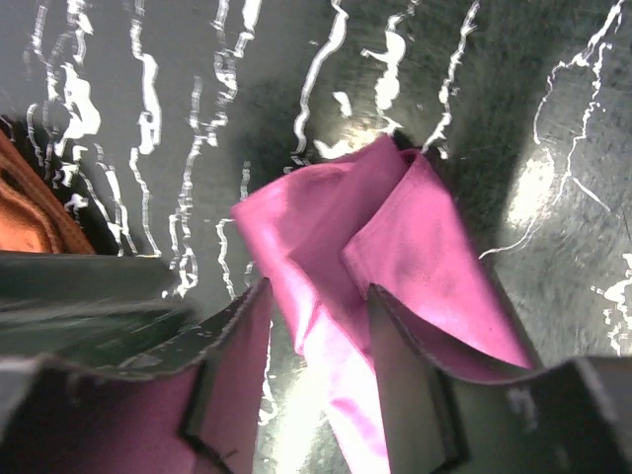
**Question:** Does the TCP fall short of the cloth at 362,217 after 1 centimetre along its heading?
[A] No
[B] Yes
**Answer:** B

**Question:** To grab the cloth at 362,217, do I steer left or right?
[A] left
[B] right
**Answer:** B

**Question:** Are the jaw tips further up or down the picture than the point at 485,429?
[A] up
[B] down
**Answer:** A

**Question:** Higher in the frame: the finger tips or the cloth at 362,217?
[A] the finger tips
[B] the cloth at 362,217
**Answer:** B

